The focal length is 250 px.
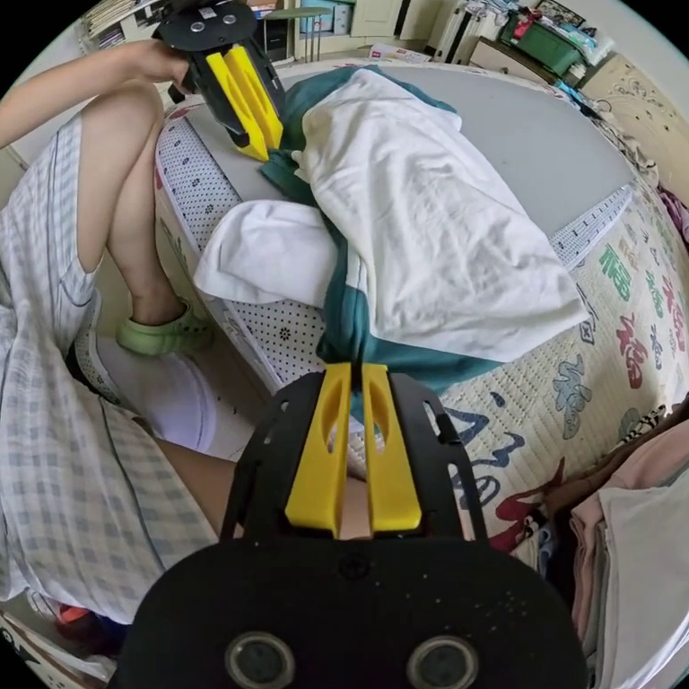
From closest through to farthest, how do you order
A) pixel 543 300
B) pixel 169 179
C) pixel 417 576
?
pixel 417 576 < pixel 543 300 < pixel 169 179

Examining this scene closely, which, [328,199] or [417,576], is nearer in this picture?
[417,576]

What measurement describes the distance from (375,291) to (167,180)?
346 mm

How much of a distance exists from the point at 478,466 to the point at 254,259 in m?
0.307

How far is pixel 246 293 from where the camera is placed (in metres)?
0.235

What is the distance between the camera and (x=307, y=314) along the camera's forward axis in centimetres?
22.7

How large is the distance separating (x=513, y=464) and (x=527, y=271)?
210 mm

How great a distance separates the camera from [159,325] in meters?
0.623

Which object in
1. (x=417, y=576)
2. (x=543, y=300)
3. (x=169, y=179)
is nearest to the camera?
(x=417, y=576)

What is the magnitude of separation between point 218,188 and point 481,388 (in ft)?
1.227

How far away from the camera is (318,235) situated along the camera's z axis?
237 millimetres

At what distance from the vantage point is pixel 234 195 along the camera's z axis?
248mm

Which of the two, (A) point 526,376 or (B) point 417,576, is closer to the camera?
(B) point 417,576

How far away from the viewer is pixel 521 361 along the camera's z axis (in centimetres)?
26.0

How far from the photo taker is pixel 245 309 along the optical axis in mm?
236

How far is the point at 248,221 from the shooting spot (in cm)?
23.6

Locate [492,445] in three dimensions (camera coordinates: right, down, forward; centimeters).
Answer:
(15.9, 10.6, 23.0)

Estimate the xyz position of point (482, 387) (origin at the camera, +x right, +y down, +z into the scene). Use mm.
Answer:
(149, 43, 248)

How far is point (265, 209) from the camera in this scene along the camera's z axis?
237 mm

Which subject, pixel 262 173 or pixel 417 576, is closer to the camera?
pixel 417 576

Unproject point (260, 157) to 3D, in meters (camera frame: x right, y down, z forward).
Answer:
(-0.101, -0.224, 0.252)

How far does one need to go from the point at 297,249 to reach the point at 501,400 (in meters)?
0.267

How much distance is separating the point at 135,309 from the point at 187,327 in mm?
183
